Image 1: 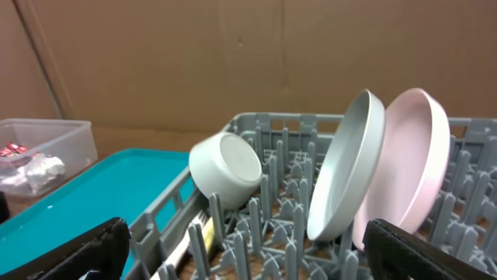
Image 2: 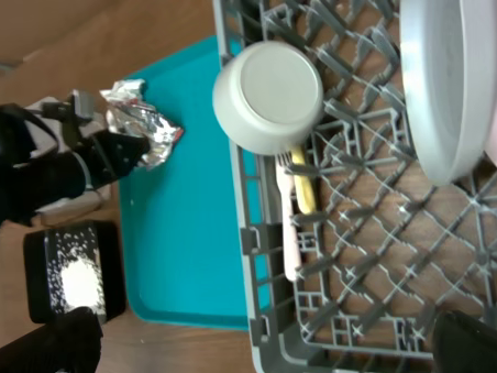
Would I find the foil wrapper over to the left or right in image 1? left
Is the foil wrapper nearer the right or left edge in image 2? left
